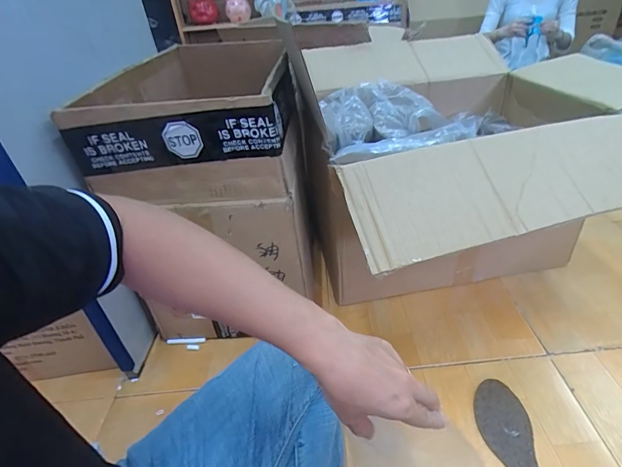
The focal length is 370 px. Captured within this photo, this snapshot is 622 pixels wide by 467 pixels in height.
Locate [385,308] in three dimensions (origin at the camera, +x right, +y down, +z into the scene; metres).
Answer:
(0.163, 0.163, 0.782)

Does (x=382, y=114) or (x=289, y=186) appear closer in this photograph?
(x=289, y=186)

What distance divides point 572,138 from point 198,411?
27.41 inches

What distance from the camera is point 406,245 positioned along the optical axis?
506 millimetres

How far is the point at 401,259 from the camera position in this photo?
0.49 metres

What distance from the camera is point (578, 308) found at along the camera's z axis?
0.72 m

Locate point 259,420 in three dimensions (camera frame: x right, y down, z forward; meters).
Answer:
(-0.065, 0.240, 0.463)

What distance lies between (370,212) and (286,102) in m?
0.28

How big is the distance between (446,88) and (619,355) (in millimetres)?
715

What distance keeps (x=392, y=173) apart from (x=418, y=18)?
2015 millimetres

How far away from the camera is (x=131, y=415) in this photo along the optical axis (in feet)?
2.13

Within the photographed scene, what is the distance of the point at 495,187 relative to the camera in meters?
0.55

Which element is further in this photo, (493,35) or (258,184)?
(493,35)

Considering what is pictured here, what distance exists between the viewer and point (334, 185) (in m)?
0.62

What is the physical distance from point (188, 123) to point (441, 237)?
0.38 m

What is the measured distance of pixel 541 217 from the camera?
52.0cm

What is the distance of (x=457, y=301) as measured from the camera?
0.78 metres

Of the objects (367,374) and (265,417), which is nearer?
(367,374)

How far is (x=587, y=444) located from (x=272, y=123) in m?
0.66

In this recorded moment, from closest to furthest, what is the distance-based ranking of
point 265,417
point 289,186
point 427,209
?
point 265,417 → point 427,209 → point 289,186

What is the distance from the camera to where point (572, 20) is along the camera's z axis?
187.7 cm

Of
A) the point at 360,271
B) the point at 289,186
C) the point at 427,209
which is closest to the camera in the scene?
the point at 427,209

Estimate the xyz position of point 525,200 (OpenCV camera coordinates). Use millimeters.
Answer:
(326, -50, 540)
